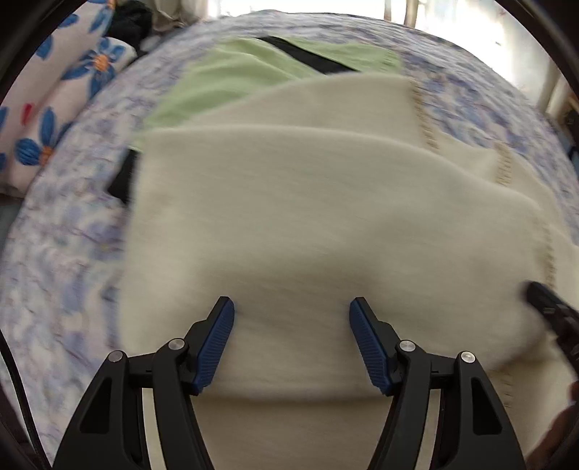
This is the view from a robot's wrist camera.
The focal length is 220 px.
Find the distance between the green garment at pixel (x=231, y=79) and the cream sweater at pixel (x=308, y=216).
roughly 16.8 centimeters

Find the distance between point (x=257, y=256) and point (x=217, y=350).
roughly 5.2 centimeters

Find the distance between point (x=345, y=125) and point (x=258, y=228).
roughly 10.1 centimeters

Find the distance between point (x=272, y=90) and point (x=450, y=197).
roughly 16.5 centimeters

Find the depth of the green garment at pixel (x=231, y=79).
The green garment at pixel (x=231, y=79) sits about 16.9 centimeters away.

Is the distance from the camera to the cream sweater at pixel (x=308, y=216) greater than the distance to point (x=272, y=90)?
No.

